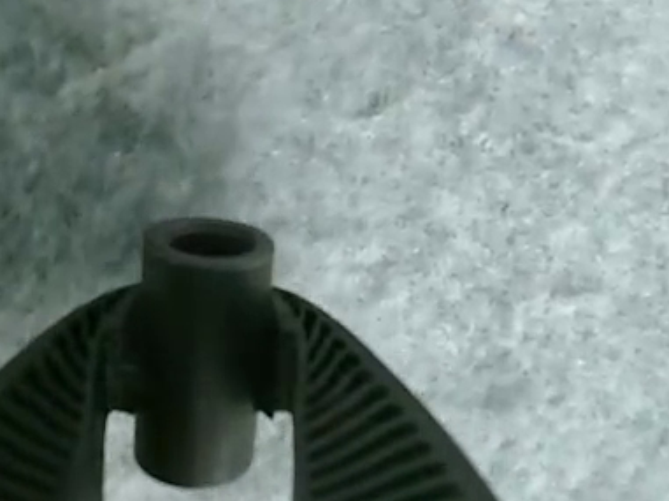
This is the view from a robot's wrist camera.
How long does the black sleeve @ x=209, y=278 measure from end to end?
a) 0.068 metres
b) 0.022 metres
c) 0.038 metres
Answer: c
